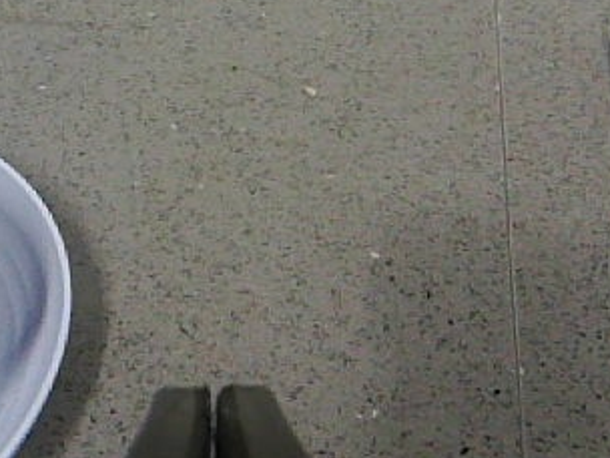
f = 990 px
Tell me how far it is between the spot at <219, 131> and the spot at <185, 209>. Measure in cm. 5.5 cm
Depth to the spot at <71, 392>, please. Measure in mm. 342 mm
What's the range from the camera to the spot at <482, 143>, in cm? 46.2 cm
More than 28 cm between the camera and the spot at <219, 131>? yes
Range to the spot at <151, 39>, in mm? 501 mm
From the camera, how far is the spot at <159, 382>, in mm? 348 mm
